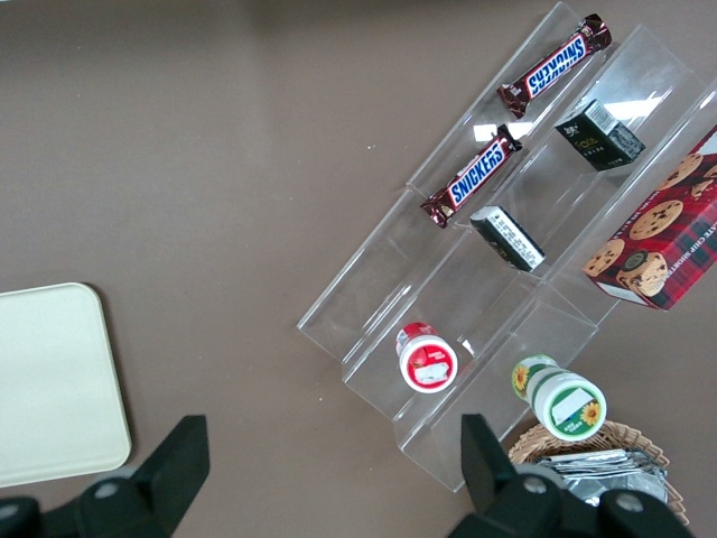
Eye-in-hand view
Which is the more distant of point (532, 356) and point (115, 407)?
point (115, 407)
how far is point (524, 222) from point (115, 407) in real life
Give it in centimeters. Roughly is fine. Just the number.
59
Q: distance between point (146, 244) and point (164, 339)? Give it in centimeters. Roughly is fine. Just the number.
13
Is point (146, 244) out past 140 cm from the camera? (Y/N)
N.
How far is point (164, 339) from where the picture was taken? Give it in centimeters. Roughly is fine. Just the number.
59
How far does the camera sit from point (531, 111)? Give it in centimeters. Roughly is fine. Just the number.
56
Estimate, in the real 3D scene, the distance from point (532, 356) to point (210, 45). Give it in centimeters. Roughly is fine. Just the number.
53
